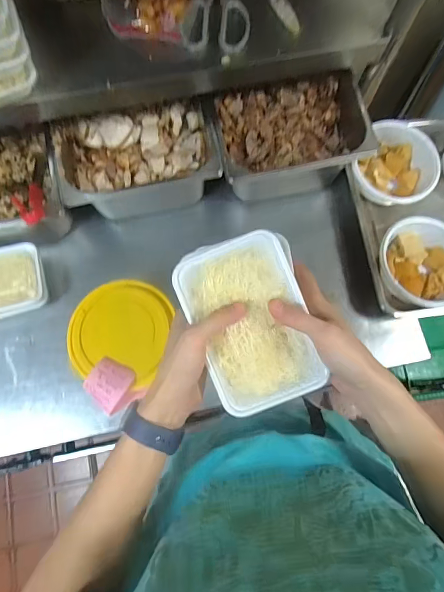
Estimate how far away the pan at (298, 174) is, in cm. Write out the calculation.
Endpoints: (219, 153), (370, 121)
Physical size: about 28.2 cm
Size in pixels = sqrt((370 - 219)^2 + (153 - 121)^2) = 154 px
Focal length: about 380 px
Distance from the camera = focal length * physical size / size in pixels = 380 * 28.2 / 154 = 69.6 cm
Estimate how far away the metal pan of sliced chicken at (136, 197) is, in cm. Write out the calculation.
Endpoints: (60, 193), (219, 153)
Physical size: about 29.5 cm
Size in pixels = sqrt((219 - 60)^2 + (193 - 153)^2) = 164 px
Distance from the camera = focal length * physical size / size in pixels = 380 * 29.5 / 164 = 68.4 cm
